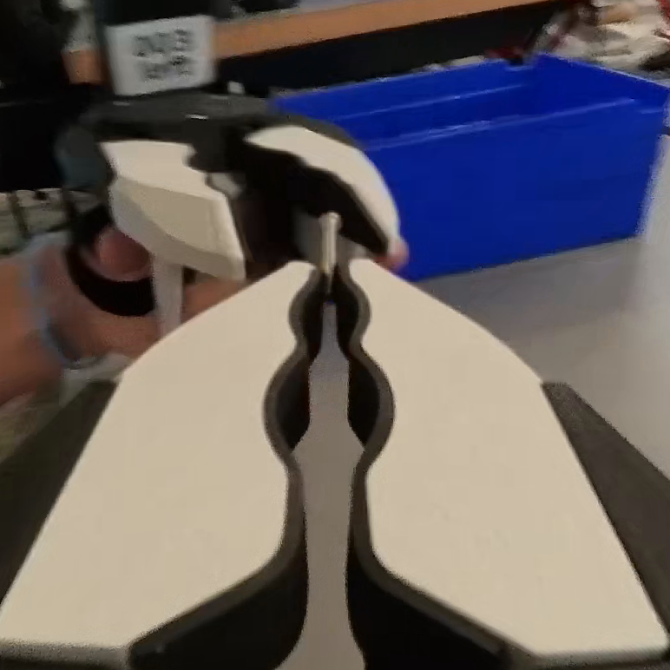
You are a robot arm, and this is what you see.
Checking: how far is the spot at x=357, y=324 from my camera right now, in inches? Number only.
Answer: 4.2
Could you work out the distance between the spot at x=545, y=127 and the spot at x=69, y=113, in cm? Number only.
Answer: 191.8
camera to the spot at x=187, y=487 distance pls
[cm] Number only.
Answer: 7.9
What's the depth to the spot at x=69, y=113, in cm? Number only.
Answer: 204.0
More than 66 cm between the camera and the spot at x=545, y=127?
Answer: Nope.
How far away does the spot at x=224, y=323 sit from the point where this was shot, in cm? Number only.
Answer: 10.7
